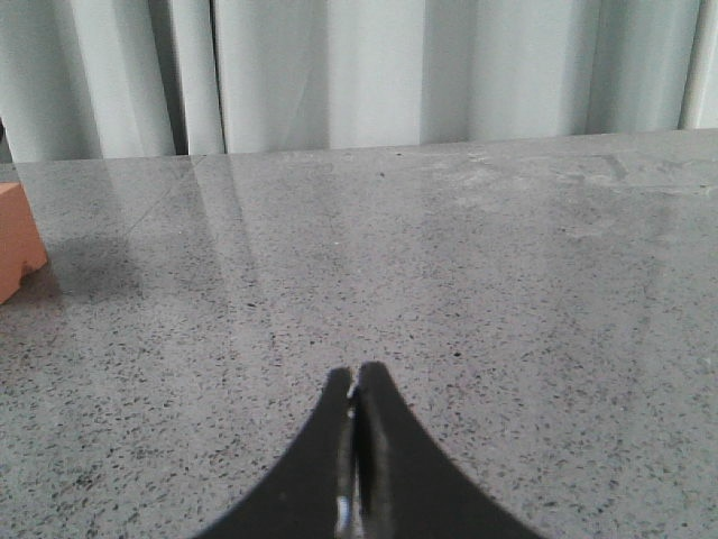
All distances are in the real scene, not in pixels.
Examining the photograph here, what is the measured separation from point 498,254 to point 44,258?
316 mm

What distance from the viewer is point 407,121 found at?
638mm

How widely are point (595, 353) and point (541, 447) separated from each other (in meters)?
0.073

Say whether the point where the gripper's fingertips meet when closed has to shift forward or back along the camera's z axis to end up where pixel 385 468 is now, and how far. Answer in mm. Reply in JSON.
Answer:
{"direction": "back", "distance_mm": 41}

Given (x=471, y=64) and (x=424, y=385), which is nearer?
(x=424, y=385)

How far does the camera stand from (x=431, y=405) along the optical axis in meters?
0.239

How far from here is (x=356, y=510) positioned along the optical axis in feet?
0.296

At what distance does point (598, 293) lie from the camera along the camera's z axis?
1.041 ft

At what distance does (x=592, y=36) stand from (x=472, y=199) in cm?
28.2

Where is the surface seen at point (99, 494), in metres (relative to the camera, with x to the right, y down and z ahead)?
(-0.095, 0.088, 0.206)

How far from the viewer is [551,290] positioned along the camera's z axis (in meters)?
0.323

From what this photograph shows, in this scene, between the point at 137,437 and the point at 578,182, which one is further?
the point at 578,182

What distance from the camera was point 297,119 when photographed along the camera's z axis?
0.656m

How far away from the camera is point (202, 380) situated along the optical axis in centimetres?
26.5

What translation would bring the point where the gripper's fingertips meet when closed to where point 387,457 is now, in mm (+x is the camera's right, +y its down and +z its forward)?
(2, -4, -39)

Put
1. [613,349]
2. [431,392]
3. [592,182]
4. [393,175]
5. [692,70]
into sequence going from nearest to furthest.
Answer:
[431,392], [613,349], [592,182], [393,175], [692,70]

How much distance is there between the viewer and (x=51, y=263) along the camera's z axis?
397 millimetres

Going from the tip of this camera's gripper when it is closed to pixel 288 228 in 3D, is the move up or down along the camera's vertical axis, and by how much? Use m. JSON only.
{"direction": "up", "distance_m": 0.054}

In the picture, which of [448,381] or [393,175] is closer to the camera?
[448,381]

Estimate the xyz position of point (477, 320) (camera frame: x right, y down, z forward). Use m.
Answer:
(0.066, 0.035, 0.298)

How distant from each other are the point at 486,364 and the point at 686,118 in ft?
1.735

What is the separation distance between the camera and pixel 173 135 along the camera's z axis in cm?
66.4

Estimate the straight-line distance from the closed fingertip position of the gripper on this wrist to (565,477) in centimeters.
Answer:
12.2

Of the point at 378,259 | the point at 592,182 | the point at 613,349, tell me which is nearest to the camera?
the point at 613,349

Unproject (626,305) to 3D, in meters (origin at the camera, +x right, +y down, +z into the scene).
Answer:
(0.148, 0.027, 0.303)

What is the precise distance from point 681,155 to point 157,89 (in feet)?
1.832

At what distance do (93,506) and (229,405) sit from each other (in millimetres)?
64
